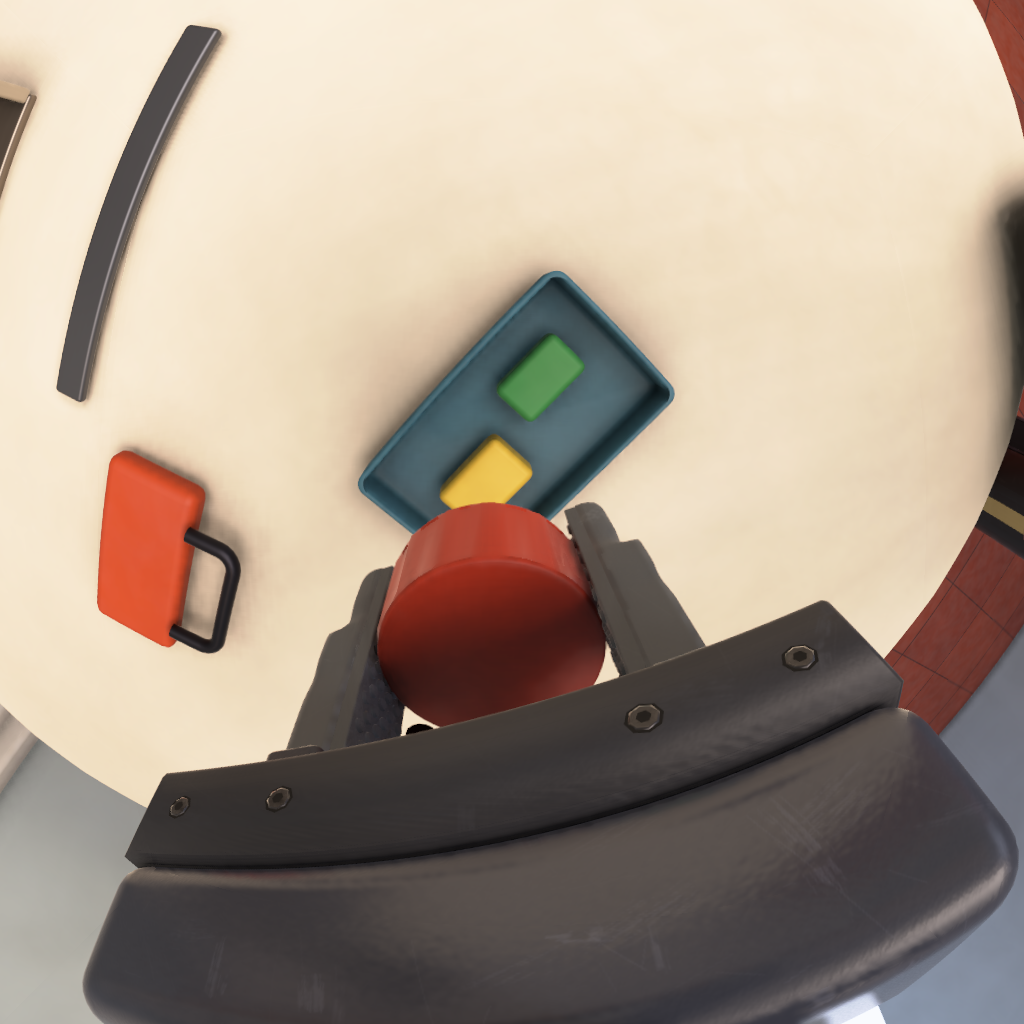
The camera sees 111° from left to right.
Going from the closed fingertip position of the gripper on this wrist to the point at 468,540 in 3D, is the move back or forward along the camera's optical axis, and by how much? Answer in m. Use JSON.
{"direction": "back", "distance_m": 0.041}

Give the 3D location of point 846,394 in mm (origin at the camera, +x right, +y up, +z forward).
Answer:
(214, 75, 285)

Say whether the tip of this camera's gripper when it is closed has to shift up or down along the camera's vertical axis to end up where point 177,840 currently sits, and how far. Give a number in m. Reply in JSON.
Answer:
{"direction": "down", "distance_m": 0.032}

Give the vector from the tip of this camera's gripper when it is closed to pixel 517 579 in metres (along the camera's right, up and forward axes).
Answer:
(0.008, 0.002, -0.048)

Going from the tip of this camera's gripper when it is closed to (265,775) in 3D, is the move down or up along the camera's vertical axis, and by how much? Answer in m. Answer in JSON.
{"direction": "down", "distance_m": 0.023}

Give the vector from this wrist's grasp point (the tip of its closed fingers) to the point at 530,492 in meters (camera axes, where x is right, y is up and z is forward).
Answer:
(0.018, 0.027, 0.141)

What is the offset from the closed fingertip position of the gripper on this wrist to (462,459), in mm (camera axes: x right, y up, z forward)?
(-20, 45, 131)

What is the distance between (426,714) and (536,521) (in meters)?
0.054

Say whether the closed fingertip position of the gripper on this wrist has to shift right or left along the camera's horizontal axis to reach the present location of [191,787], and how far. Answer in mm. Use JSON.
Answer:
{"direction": "left", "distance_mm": 44}

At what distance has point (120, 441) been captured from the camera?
0.269 m

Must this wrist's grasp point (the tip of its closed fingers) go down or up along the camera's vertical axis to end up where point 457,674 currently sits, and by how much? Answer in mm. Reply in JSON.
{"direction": "down", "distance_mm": 21}

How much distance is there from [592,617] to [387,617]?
4.4 centimetres

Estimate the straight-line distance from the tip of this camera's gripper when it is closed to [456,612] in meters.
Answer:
0.046

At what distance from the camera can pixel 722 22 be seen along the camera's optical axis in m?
0.191

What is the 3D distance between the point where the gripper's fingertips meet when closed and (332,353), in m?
0.171

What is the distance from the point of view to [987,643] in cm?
147.9

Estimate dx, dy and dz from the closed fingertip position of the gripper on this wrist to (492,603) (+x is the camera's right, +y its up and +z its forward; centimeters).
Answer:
(0.3, -0.3, -4.6)

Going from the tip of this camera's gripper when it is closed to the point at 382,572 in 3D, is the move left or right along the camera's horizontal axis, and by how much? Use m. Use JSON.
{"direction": "left", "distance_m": 0.030}

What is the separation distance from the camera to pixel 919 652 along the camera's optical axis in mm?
1433

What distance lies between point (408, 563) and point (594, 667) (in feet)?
0.161
